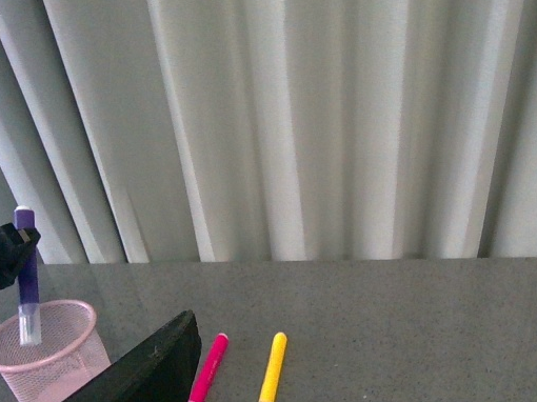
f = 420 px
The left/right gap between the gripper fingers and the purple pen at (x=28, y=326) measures 29.0cm left.
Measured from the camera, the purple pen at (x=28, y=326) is 38.7cm away.
